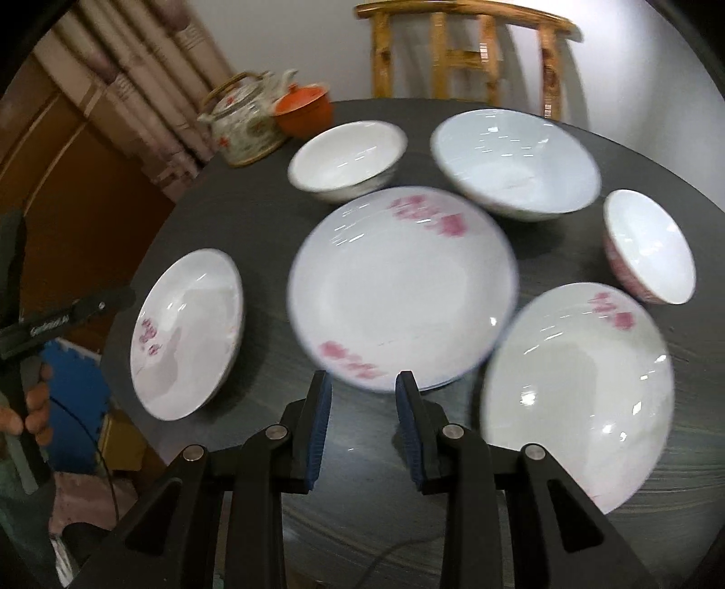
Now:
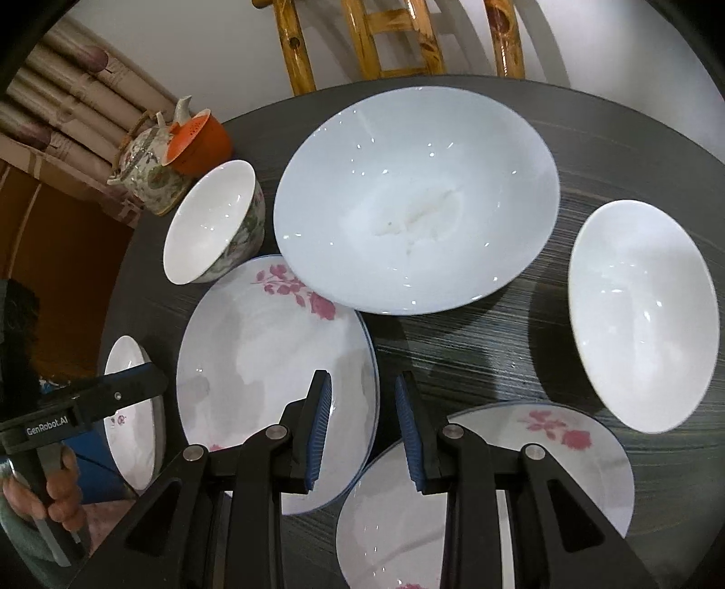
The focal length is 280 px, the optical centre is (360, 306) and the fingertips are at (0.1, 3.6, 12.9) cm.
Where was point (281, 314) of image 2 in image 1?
[408, 234]
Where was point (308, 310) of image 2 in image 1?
[434, 233]
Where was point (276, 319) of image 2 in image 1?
[402, 238]
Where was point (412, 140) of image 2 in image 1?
[510, 142]
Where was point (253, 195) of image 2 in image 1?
[400, 145]
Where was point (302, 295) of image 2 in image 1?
[433, 220]
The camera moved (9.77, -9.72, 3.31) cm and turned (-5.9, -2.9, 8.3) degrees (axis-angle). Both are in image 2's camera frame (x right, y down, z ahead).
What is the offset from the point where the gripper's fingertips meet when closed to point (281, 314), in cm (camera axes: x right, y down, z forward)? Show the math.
Same point in image 1: (408, 234)
Lens distortion: small
Without the rotation = (408, 234) rotated by (5.9, 2.9, -8.3) degrees = (411, 194)
Shift in x = 411 - 281 = 130 px
Pixels from centre = 411 - 360 = 51 px
Depth = (focal length * move right - pixels from centre * move ahead) / shift = (280 * 9.77 - 51 * 3.31) / 130 = (2735.6 - 168.81) / 130 = 2566.79 / 130 = 19.7 cm
Right of the camera = (x - centre x) * depth / focal length = (281 - 360) * 19.7 / 280 = -5.6 cm
Down from the camera = (y - centre y) * depth / focal length = (314 - 306) * 19.7 / 280 = 0.6 cm
Offset = (right, down, depth) - fingertips = (-5.6, 0.6, 19.7) - (0.1, 3.6, 12.9) = (-5.7, -3.0, 6.8) cm
Is that point where the fingertips would close? no
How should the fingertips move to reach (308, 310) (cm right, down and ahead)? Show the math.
Same point in image 1: (434, 233)
Lens distortion: small
Without the rotation = (434, 233) rotated by (5.9, 2.9, -8.3) degrees = (438, 188)
Shift in x = 438 - 308 = 130 px
Pixels from centre = 438 - 360 = 78 px
Depth = (focal length * move right - pixels from centre * move ahead) / shift = (280 * 9.77 - 78 * 3.31) / 130 = (2735.6 - 258.18) / 130 = 2477.42 / 130 = 19.1 cm
Right of the camera = (x - centre x) * depth / focal length = (308 - 360) * 19.1 / 280 = -3.5 cm
Down from the camera = (y - centre y) * depth / focal length = (310 - 306) * 19.1 / 280 = 0.3 cm
Offset = (right, down, depth) - fingertips = (-3.5, 0.3, 19.1) - (0.1, 3.6, 12.9) = (-3.6, -3.3, 6.2) cm
Is that point where the fingertips would close? no
